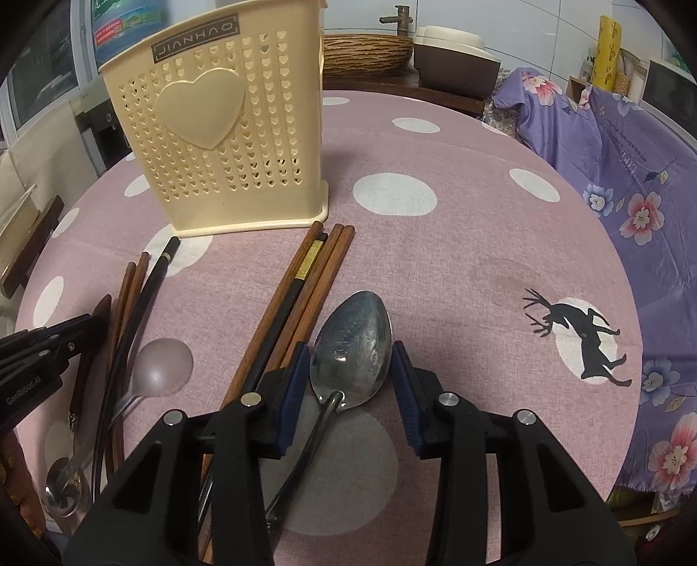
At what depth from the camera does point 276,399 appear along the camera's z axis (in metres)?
0.079

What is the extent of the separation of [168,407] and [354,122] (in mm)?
382

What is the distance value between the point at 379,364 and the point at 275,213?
0.128 meters

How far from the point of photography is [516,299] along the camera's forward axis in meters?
0.149

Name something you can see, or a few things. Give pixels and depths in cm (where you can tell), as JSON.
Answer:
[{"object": "large metal spoon", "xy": [353, 348], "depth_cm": 11.0}, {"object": "purple floral cloth", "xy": [632, 131]}]

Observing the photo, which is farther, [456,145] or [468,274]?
[456,145]

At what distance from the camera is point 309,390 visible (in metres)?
0.118

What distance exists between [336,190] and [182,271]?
0.140 metres

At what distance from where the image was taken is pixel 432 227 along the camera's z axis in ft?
0.620

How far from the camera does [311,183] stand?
0.543 feet

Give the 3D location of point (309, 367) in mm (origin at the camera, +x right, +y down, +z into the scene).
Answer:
(-18, 39, 114)

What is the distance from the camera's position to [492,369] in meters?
0.122

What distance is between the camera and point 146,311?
0.143 m

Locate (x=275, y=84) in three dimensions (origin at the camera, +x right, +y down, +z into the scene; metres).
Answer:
(-0.038, -0.101, 0.106)

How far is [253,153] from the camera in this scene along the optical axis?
14.1 centimetres

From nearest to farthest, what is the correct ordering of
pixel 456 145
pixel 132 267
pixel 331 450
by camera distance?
pixel 331 450, pixel 132 267, pixel 456 145

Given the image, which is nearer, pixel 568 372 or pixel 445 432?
pixel 445 432

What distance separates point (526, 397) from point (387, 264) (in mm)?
116
